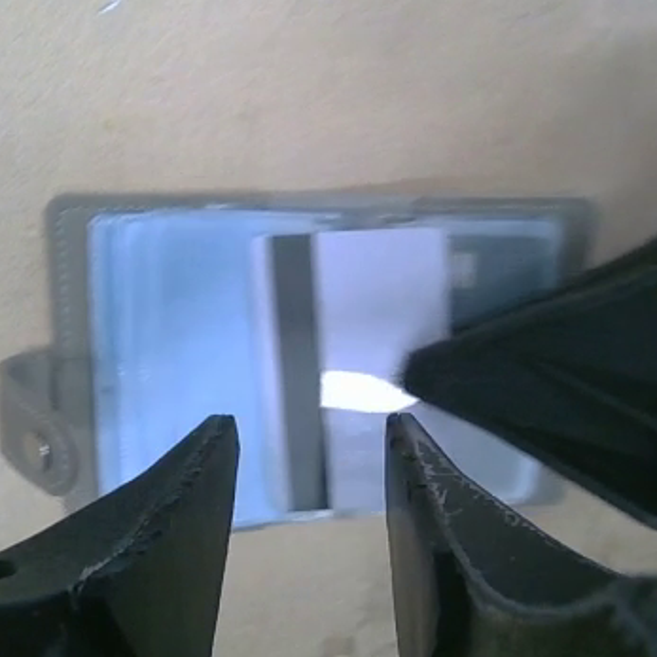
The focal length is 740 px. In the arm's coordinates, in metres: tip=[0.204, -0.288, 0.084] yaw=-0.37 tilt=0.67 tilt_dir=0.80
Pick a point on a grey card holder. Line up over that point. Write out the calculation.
Grey card holder: pixel (271, 313)
Spot straight below the gripper: (249, 344)
Gap right in the picture ≈ 0.007 m
Gap up in the picture ≈ 0.008 m
Picture right, in the arm's axes = (cos(yaw), sin(yaw)) = (cos(-0.37), sin(-0.37)) = (0.932, -0.362)
Picture up, in the arm's axes = (-sin(yaw), cos(yaw)) = (0.362, 0.932)
Move = gap right · picture right + gap up · picture up = 0.007 · (0.932, -0.362) + 0.008 · (0.362, 0.932) = (0.009, 0.005) m
New position = tip + move = (0.204, -0.288) + (0.009, 0.005) = (0.213, -0.283) m
Distance to move = √(0.009² + 0.005²) = 0.010 m
Lined up already (within 0.02 m)? 0.010 < 0.02, so yes
